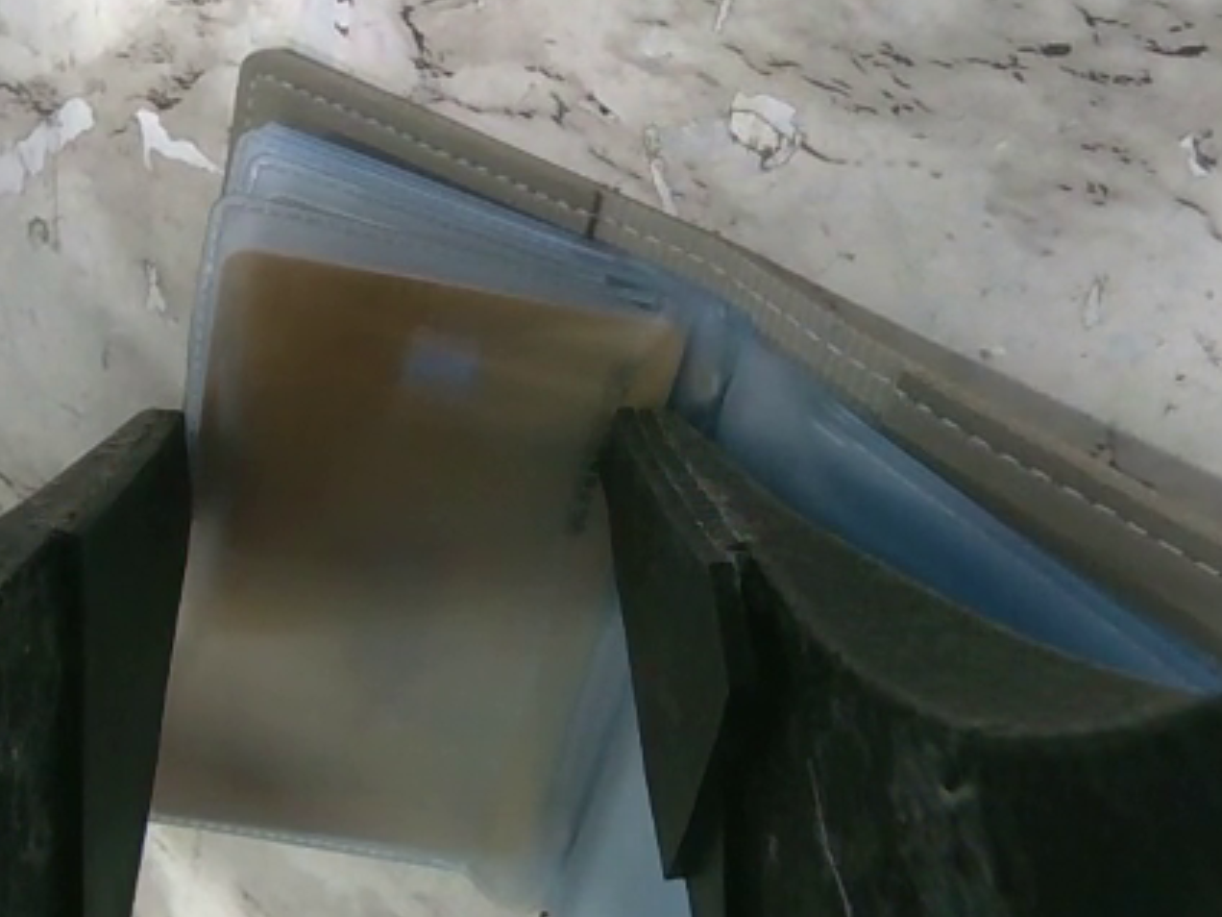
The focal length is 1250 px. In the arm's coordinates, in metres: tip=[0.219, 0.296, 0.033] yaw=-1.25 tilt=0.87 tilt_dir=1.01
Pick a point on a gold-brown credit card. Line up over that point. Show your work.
Gold-brown credit card: at (416, 589)
Spot straight below the gripper: (407, 433)
Error right in the image ≈ -0.001 m
Error up in the image ≈ -0.023 m
Image right, in the arm's axes = (cos(yaw), sin(yaw)) = (cos(-1.25), sin(-1.25)) = (0.315, -0.949)
Image up, in the arm's axes = (-sin(yaw), cos(yaw)) = (0.949, 0.315)
Move = error right × image right + error up × image up = -0.001 × (0.315, -0.949) + (-0.023) × (0.949, 0.315) = (-0.022, -0.006) m
Target = tip + move = (0.219, 0.296) + (-0.022, -0.006) = (0.197, 0.290) m
Distance to move = √((-0.022)² + (-0.006)²) = 0.023 m
Lined up to begin with (within 0.02 m)? 0.023 ≥ 0.02, so no
